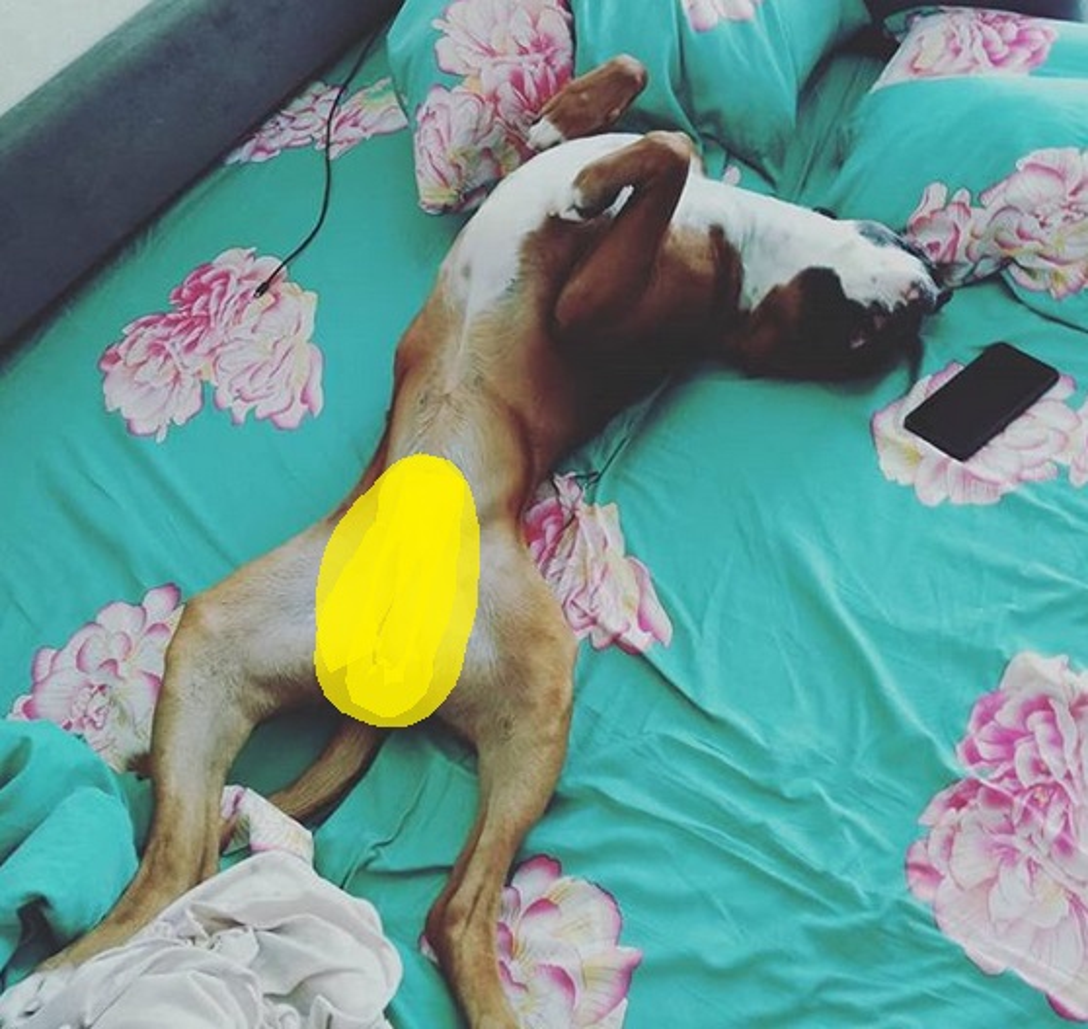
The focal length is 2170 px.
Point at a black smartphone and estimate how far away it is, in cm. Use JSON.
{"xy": [981, 400], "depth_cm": 209.4}
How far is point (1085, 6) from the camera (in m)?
2.406
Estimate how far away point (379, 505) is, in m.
2.100
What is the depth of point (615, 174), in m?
2.142
